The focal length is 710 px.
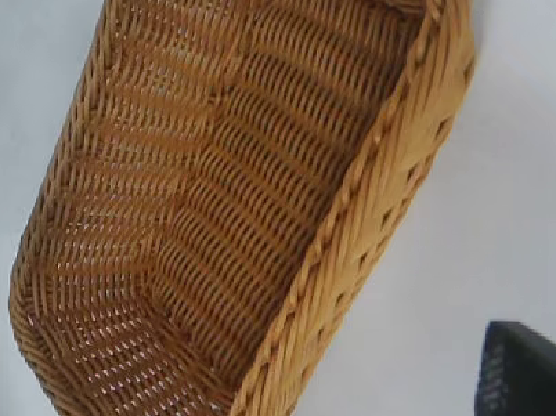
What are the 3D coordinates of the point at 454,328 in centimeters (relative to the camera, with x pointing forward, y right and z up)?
(30.9, 7.4, -5.1)

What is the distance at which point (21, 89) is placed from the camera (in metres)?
0.53

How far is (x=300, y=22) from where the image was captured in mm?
361

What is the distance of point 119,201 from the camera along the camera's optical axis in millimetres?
397

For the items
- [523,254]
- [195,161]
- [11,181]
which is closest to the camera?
[523,254]

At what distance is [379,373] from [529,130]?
126mm

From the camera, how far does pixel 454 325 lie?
1.015 ft

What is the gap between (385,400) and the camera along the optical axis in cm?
32.8

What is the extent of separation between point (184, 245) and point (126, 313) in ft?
0.17

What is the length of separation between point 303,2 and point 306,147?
0.246 ft

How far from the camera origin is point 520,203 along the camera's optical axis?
29.4 cm

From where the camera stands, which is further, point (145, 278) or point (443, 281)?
point (145, 278)

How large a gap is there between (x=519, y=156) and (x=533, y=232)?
0.102ft

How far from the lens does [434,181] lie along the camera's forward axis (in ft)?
1.04

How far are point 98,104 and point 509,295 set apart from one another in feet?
0.71

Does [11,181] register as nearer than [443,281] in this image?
No

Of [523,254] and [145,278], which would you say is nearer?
[523,254]

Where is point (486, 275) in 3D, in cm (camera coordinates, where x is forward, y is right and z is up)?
(30.1, 8.6, -2.8)

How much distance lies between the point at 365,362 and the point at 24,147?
323mm

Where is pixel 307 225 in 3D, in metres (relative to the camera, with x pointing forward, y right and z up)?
(0.353, 0.015, -0.009)

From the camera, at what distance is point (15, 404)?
512mm

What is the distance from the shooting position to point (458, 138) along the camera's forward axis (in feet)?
1.02

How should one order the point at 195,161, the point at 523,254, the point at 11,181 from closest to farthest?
the point at 523,254 < the point at 195,161 < the point at 11,181
